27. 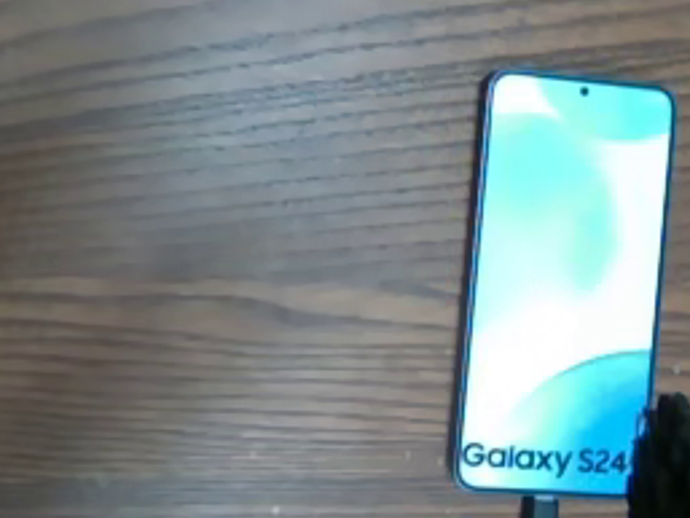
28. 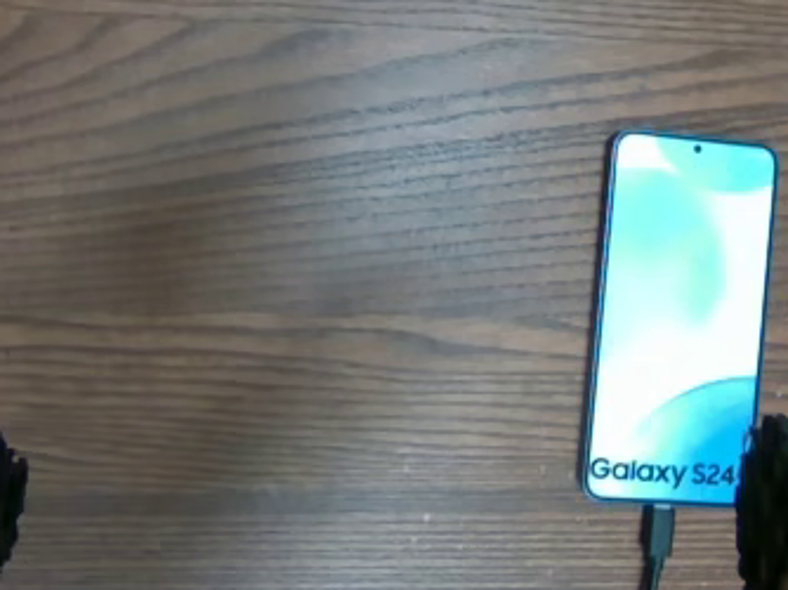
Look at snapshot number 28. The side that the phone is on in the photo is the right.
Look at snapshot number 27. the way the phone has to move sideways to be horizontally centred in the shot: left.
